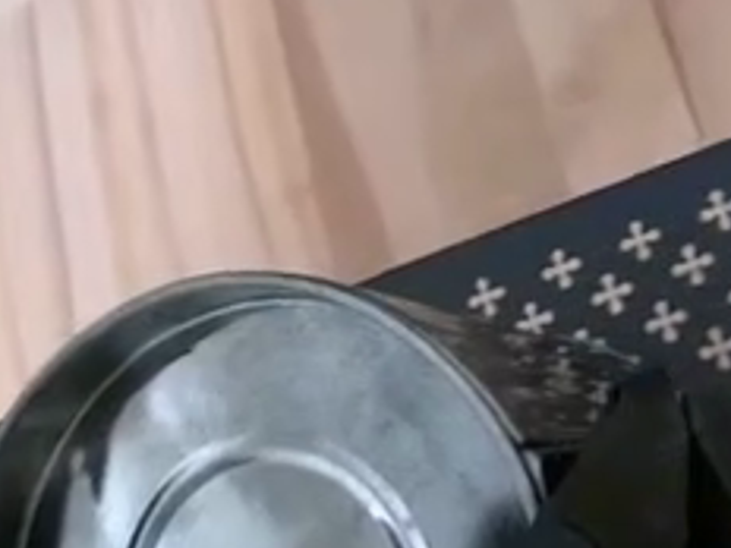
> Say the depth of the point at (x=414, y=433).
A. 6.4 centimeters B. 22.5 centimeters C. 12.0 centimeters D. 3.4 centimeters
C
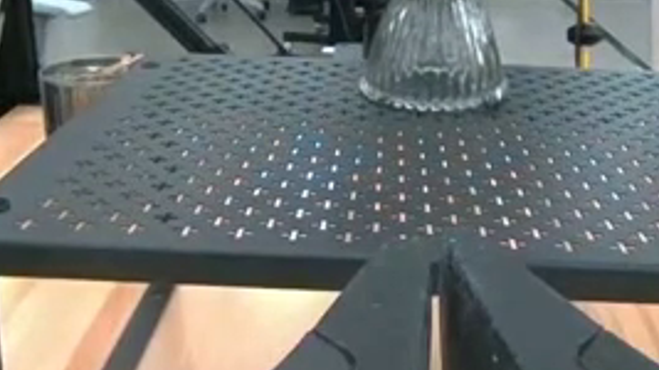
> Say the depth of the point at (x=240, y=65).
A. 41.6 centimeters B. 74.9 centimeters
A
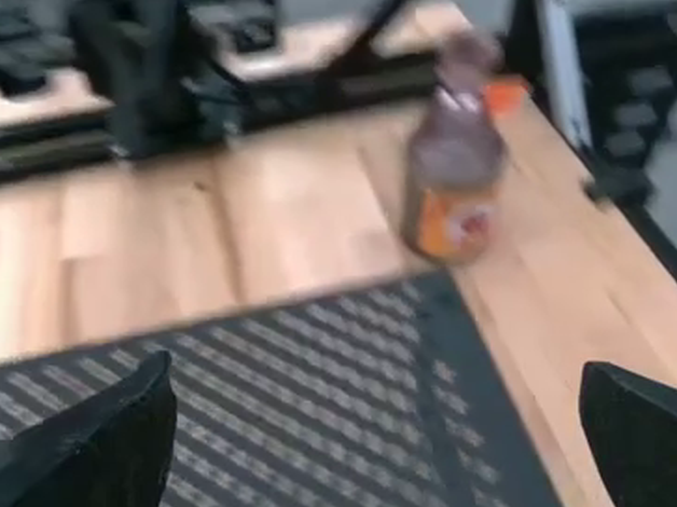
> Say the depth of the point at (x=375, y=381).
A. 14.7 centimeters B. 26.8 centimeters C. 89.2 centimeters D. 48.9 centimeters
B
